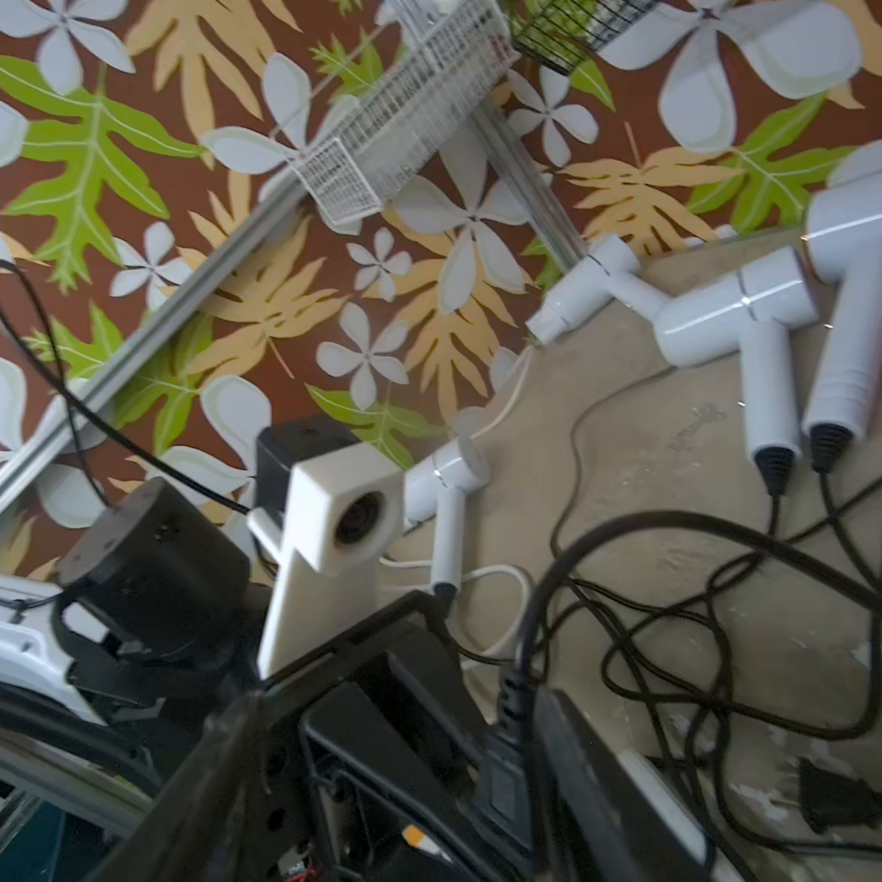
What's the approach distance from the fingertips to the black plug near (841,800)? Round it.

8 cm

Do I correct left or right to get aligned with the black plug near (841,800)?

right

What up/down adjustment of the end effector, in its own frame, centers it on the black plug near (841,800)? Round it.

down: 16 cm

